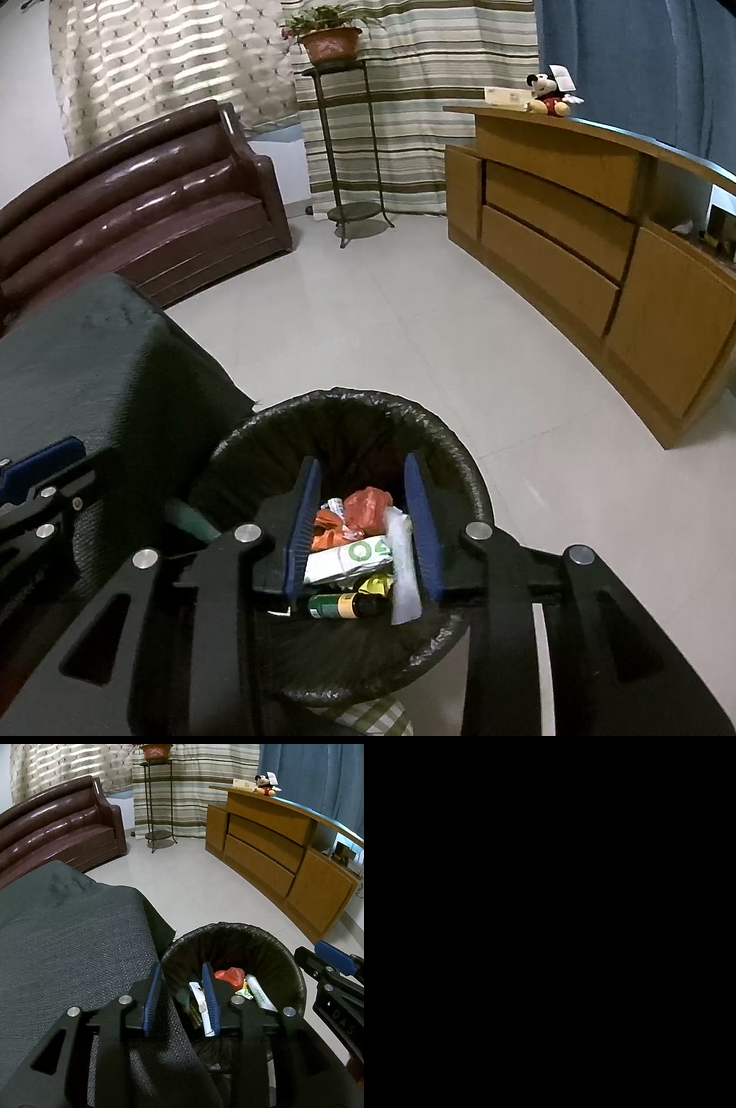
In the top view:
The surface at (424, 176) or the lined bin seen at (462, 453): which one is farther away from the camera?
The surface at (424, 176), it's more distant.
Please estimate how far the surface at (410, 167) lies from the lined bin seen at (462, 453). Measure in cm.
I'd say 177.8 cm.
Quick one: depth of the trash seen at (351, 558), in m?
Roughly 0.237 m.
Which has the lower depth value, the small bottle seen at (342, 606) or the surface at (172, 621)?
The surface at (172, 621) is closest.
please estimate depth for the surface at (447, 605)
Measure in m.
The surface at (447, 605) sits about 0.060 m away.
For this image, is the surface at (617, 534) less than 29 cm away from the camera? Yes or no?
No
